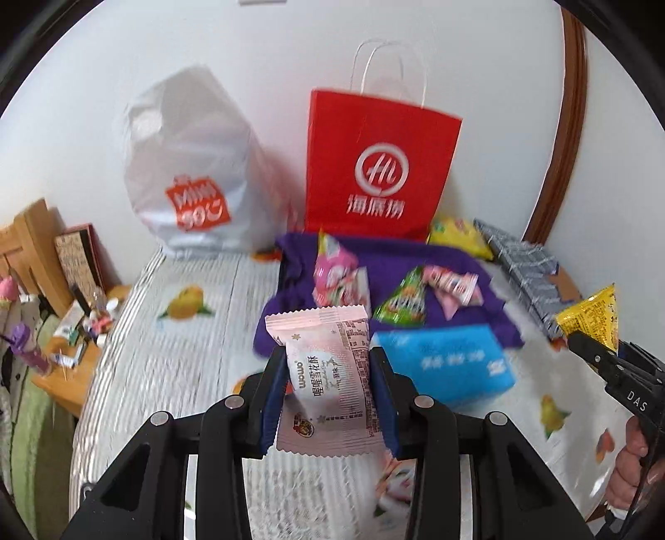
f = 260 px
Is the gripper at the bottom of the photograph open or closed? The gripper is closed around a pink packet.
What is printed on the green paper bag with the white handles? The paper bag with white handles is red rather than green, and it bears a white circular logo with white Chinese characters beneath it.
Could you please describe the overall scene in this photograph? A black gripper holds a pink packet above a surface covered with a pale, fruit-patterned cloth. Several snack packets, a purple cloth and a blue pack lie on the surface, with a white plastic bag and a red paper bag standing against a white wall. A wooden side table with small items is visible to the left, and a hand holds another black device at the right.
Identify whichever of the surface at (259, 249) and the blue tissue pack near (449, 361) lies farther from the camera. The surface at (259, 249)
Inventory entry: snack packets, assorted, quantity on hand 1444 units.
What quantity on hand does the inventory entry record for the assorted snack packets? 1444 units
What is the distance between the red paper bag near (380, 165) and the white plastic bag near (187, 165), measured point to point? Approximately 27.8cm
